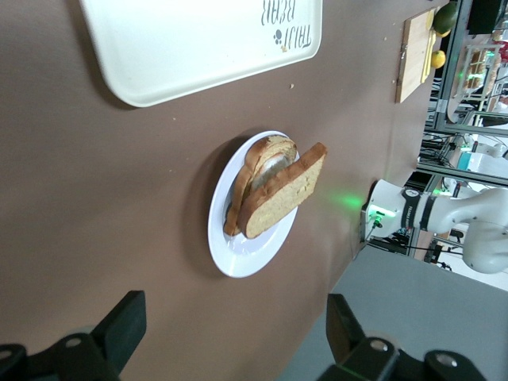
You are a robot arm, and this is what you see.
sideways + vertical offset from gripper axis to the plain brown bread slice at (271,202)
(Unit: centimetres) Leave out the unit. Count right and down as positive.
[3, -3]
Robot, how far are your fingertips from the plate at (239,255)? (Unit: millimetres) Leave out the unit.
291
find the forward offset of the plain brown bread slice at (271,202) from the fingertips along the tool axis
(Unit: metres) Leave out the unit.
0.23
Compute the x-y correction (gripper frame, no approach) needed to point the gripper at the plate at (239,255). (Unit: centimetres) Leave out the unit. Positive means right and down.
[-2, 5]
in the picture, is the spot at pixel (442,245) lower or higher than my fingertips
higher
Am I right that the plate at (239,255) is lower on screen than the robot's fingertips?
no
